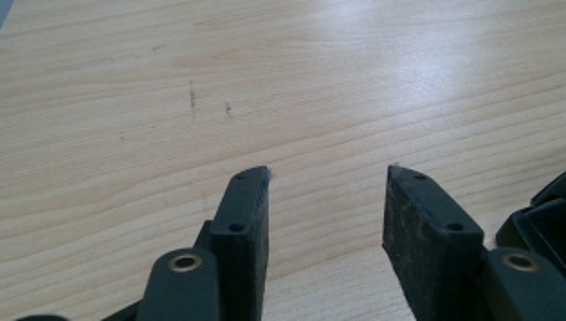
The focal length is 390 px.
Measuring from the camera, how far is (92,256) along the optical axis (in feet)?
0.57

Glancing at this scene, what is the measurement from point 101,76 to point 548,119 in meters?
0.28

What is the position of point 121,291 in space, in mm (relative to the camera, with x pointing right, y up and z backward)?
(-67, -54, -161)

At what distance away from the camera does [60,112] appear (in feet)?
0.82

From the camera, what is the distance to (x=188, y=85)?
0.855 ft

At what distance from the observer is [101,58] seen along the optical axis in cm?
29.4

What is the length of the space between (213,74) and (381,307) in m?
0.19

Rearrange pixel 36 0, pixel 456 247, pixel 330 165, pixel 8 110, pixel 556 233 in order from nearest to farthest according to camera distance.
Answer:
pixel 456 247 < pixel 556 233 < pixel 330 165 < pixel 8 110 < pixel 36 0

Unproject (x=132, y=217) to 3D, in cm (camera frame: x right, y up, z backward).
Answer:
(-7.2, -2.7, -18.7)

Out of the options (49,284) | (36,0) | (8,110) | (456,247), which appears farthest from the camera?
(36,0)

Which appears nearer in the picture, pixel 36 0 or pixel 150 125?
pixel 150 125

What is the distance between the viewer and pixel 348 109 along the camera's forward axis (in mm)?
232

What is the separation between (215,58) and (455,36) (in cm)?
17.1

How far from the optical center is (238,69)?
10.62 inches

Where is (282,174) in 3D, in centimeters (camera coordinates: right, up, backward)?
(0.0, -0.7, -19.9)

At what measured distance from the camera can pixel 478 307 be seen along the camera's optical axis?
2.43 inches

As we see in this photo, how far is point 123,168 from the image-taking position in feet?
0.69

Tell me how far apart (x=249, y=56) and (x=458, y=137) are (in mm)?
150

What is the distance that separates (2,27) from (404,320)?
1.278ft

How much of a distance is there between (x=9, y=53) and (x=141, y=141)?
0.17 metres

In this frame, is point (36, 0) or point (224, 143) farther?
point (36, 0)

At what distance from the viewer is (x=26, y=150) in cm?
22.8

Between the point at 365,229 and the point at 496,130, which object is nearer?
the point at 365,229
